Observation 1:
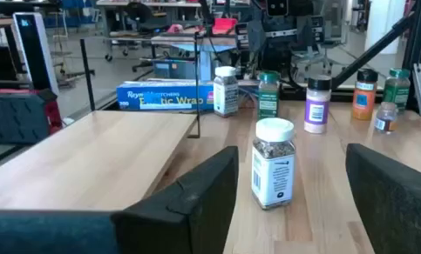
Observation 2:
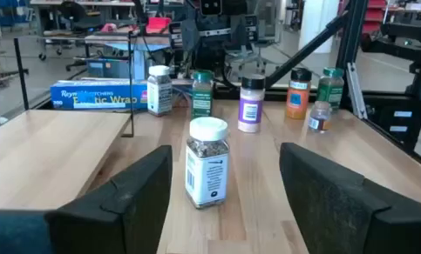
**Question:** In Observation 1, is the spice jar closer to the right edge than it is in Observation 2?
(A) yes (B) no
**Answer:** (A) yes

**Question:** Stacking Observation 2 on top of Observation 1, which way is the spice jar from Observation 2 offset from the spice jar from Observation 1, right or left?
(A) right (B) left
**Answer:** (B) left

